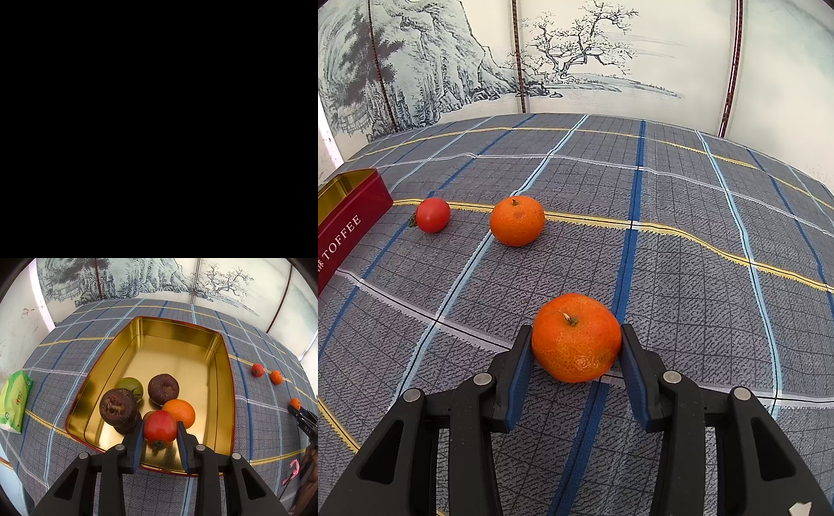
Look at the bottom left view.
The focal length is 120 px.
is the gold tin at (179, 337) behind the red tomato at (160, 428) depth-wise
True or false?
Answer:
true
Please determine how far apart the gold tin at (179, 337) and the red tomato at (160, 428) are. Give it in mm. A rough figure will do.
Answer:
203 millimetres
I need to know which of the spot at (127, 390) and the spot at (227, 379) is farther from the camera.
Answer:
the spot at (227, 379)
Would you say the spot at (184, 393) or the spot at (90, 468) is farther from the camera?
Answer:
the spot at (184, 393)
